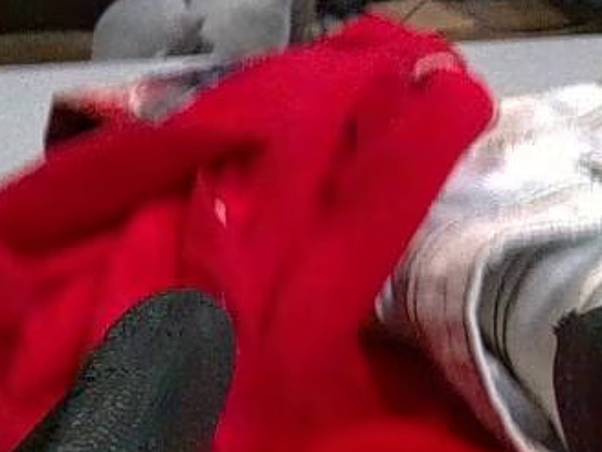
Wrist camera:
Taking depth into account, the spot at pixel (265, 333) and the spot at pixel (177, 344) are 127 millimetres apart.
The spot at pixel (265, 333) lies at roughly 208 millimetres from the camera.
Measured from the camera, the spot at pixel (316, 289) is 217 millimetres away.
